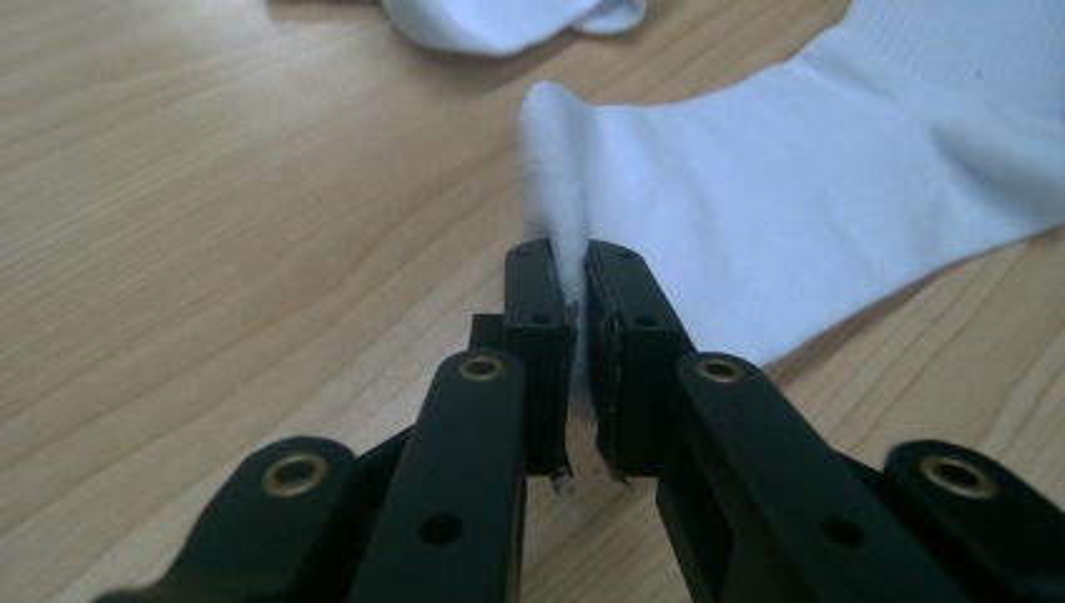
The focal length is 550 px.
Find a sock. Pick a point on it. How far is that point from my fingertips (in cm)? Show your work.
Where the fingertips would meet: pixel (556, 278), depth ≈ 10.8 cm
Sock: pixel (491, 28), depth ≈ 18.2 cm
Forward = object depth - fingertip depth = 18.2 - 10.8 = 7.4 cm
Right of the fingertips ≈ -1.9 cm
Down from the fingertips ≈ -8.7 cm
Distance = sqrt(forward^2 + right^2 + down^2) = sqrt(7.4^2 + (-1.9)^2 + (-8.7)^2) = 11.6 cm
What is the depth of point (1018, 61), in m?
0.181
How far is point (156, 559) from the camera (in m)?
0.115
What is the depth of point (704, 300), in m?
0.129
